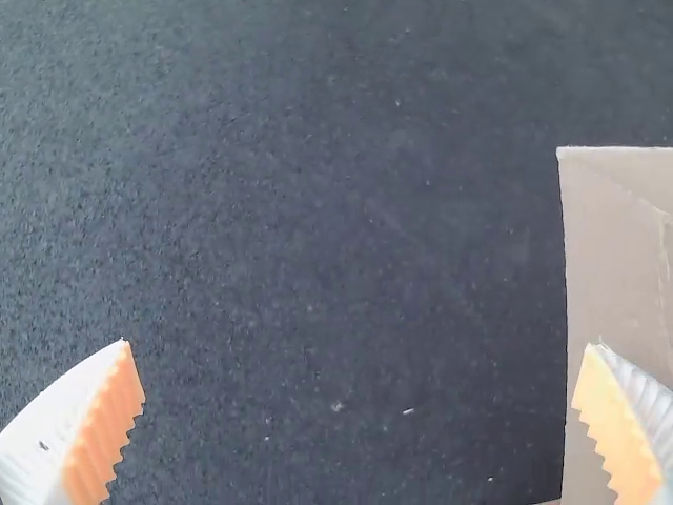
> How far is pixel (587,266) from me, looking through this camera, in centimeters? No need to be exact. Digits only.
16
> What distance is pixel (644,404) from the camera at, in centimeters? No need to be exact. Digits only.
10
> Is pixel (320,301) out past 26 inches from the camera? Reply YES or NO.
NO
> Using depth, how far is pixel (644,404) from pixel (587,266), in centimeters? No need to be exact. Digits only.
6
